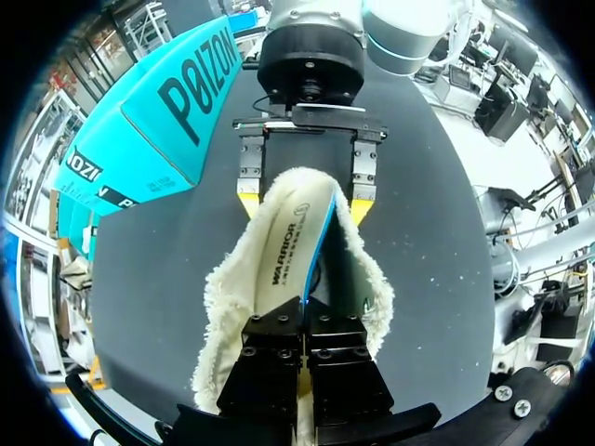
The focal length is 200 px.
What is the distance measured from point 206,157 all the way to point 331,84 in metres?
0.208

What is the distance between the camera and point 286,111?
14.7cm

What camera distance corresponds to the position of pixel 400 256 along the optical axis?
0.584ft

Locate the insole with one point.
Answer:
(290, 252)

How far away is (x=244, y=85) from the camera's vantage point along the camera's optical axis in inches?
11.75

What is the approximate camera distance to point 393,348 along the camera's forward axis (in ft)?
0.492

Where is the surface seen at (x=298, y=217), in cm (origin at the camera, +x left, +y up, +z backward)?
(0.3, 0.8, -14.3)

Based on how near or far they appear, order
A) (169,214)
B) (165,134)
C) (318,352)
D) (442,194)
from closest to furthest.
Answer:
(318,352) → (165,134) → (442,194) → (169,214)

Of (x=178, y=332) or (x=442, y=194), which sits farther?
(x=442, y=194)

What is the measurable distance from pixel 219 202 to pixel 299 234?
0.129m

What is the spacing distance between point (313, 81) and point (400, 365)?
250mm

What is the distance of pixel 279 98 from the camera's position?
0.131m

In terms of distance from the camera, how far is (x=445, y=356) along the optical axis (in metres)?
0.136

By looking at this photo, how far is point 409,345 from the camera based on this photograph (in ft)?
0.488

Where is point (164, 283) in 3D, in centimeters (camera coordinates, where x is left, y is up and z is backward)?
(17.3, -6.9, -19.3)

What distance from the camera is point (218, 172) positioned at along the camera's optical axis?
0.230 metres

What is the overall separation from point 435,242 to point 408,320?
0.285ft

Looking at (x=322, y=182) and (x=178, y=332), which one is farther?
(x=178, y=332)
